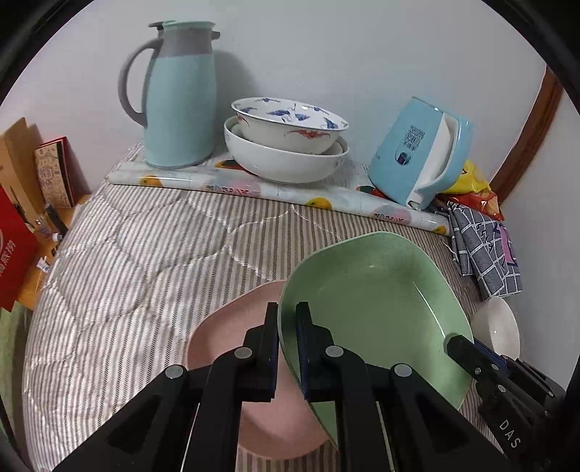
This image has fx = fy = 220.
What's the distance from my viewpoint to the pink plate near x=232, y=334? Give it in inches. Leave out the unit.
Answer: 7.3
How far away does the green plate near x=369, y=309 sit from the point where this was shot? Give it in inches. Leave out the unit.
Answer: 5.8
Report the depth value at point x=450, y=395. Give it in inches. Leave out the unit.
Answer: 4.0
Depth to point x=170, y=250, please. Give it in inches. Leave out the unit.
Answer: 9.1
